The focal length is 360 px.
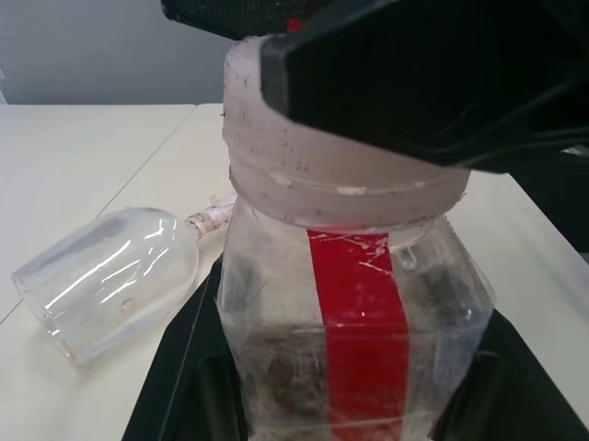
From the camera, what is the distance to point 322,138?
5.2 centimetres

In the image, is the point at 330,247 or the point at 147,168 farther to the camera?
the point at 147,168

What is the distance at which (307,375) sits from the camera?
57 mm

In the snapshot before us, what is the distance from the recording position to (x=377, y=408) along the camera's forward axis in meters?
0.059

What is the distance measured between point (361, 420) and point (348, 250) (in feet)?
0.095

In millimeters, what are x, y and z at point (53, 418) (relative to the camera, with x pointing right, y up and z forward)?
(-125, -104, 189)

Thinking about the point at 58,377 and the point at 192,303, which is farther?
the point at 58,377

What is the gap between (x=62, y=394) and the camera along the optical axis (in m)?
0.199

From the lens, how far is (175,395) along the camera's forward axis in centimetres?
5.3

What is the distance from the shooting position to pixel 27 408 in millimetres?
194

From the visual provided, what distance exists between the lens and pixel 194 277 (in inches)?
9.47

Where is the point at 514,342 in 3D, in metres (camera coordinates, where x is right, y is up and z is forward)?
(0.038, -0.021, 0.061)

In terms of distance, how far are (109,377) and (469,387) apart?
0.205 metres

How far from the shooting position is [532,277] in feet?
0.906

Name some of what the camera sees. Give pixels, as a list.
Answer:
- bottle (353, 311)
- glass (110, 279)

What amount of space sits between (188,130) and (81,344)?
374 mm

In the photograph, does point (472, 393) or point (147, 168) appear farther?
point (147, 168)

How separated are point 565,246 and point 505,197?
0.080 m
